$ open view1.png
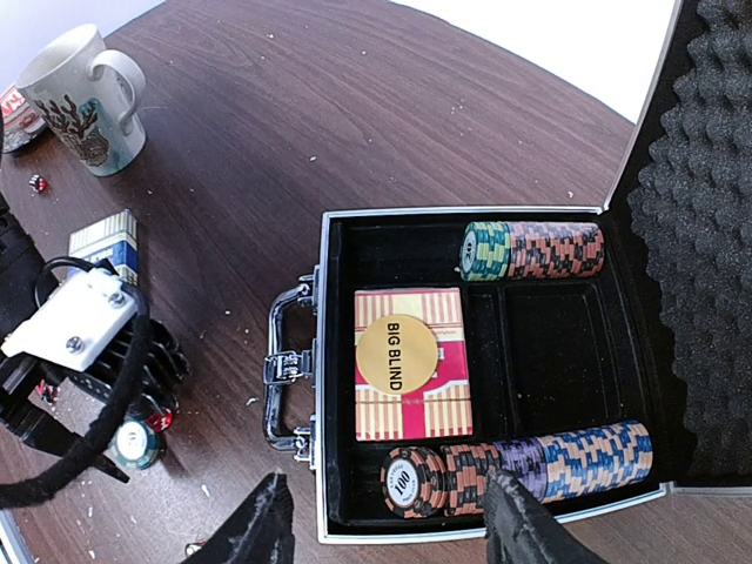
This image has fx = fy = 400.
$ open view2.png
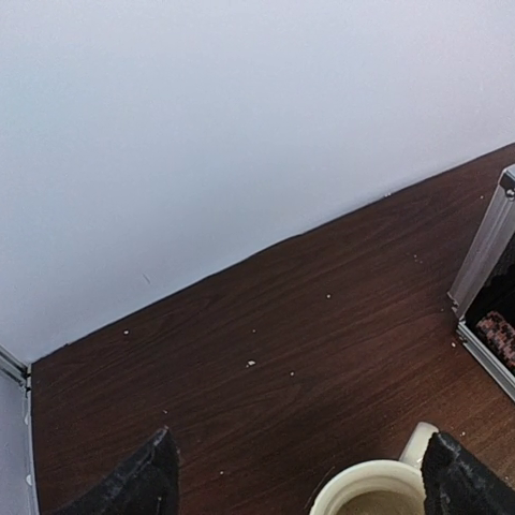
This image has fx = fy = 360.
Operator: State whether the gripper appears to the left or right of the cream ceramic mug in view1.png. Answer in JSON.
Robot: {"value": "right"}
